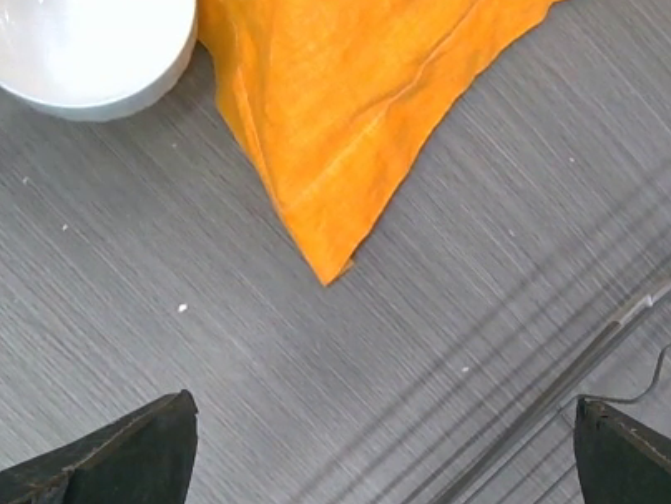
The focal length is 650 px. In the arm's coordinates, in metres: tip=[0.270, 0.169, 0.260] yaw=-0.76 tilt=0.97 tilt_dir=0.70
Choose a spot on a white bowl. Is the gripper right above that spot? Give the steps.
White bowl: at (80, 22)
Where the gripper would land: (327, 397)
Error right in the picture ≈ -0.128 m
Error up in the picture ≈ 0.182 m
Picture right, in the arm's axes = (cos(yaw), sin(yaw)) = (cos(-0.76), sin(-0.76)) = (0.725, -0.689)
Picture up, in the arm's axes = (-sin(yaw), cos(yaw)) = (0.689, 0.725)
Move = error right × picture right + error up × picture up = -0.128 × (0.725, -0.689) + 0.182 × (0.689, 0.725) = (0.033, 0.220) m
Target = tip + move = (0.270, 0.169) + (0.033, 0.220) = (0.303, 0.389) m
Length of the move = √(0.033² + 0.220²) = 0.222 m
Lined up (within 0.02 m)? 0.222 ≥ 0.02, so no
